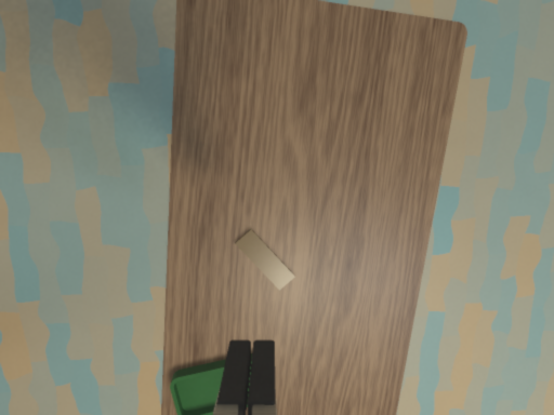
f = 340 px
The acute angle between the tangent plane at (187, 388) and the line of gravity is 90 deg.
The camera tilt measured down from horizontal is 77 deg.
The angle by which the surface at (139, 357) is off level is 0 deg.
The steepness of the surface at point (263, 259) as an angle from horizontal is 0 deg.
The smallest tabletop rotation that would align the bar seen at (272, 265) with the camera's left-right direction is 49 deg.
